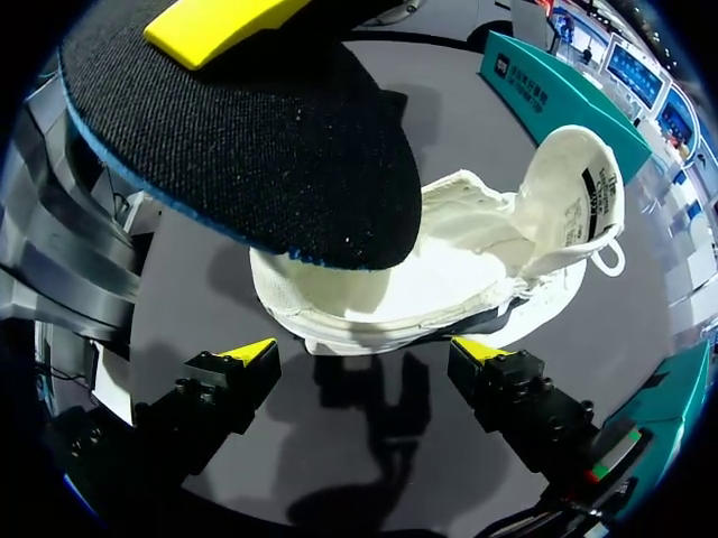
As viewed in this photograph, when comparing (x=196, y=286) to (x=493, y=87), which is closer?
(x=196, y=286)

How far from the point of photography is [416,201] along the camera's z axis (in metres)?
0.10

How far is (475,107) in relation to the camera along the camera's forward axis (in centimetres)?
34.3

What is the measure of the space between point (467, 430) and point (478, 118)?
1.453 feet

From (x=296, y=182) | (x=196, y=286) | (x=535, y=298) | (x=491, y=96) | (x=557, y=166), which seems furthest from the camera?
(x=491, y=96)

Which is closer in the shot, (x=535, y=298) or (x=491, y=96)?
(x=535, y=298)

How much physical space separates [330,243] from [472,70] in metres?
0.70

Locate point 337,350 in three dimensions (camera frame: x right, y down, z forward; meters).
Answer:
(-0.022, 0.075, 0.183)

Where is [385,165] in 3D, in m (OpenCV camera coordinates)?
(0.008, -0.034, 0.082)

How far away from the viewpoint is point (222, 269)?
22.3 centimetres

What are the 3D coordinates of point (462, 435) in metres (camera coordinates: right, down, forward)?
(0.086, 0.155, 0.151)

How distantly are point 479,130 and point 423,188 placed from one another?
0.949ft

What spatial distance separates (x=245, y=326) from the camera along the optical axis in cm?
19.8

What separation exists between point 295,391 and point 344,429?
5.3cm

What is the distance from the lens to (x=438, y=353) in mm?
185

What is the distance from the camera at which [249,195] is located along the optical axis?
1.64 inches

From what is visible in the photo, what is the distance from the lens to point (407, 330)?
0.11m

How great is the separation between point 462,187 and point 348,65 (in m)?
0.08

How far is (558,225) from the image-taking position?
0.10m

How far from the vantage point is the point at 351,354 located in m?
0.19

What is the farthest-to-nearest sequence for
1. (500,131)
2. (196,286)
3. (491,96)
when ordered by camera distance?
(491,96), (500,131), (196,286)

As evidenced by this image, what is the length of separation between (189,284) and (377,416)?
23.8 centimetres

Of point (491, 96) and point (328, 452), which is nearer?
point (328, 452)
